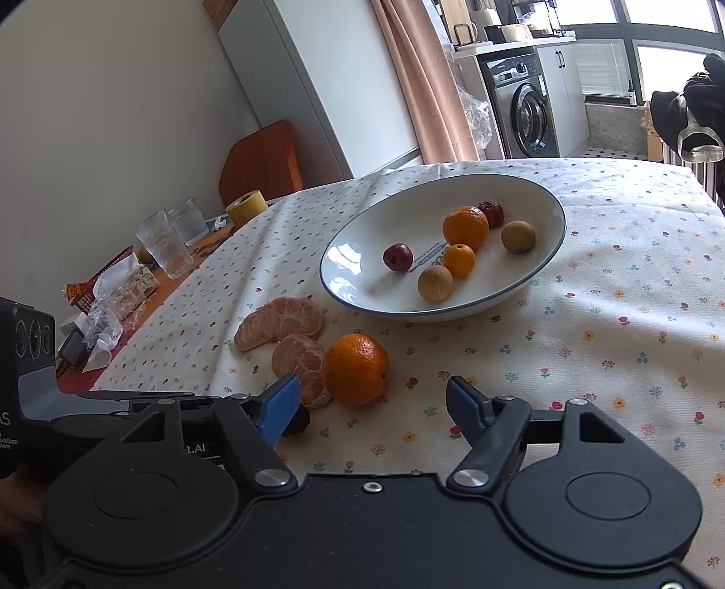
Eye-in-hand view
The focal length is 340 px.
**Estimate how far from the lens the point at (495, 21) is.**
144.7 centimeters

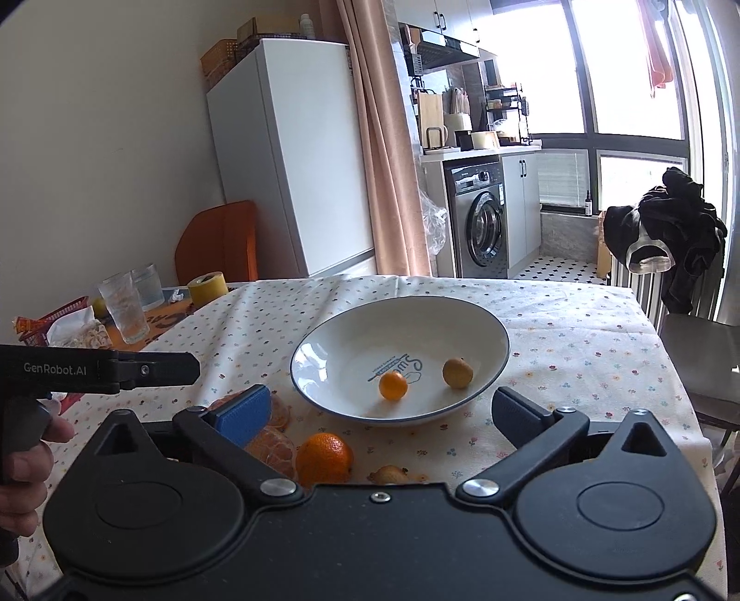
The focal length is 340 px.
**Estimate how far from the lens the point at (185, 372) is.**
18.8 centimeters

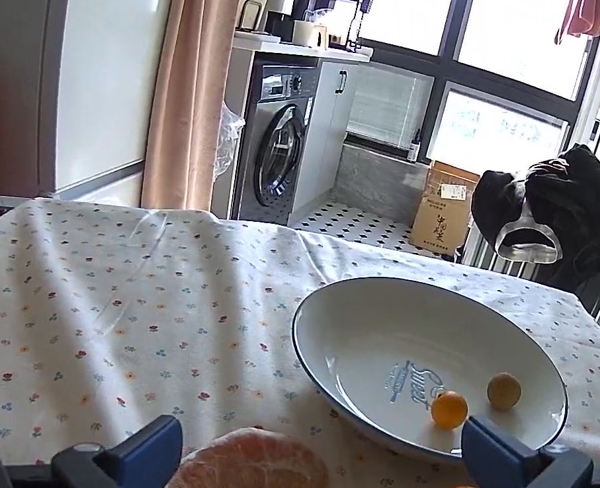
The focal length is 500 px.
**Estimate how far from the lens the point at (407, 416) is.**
31.1 centimeters

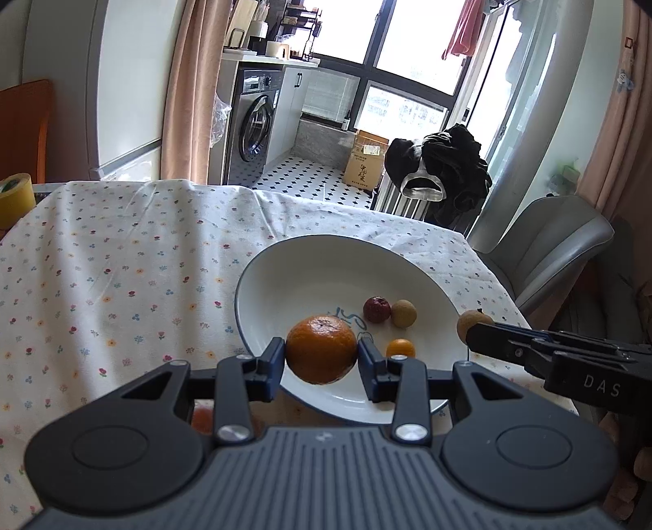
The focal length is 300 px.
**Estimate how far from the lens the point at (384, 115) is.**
248.0 centimeters

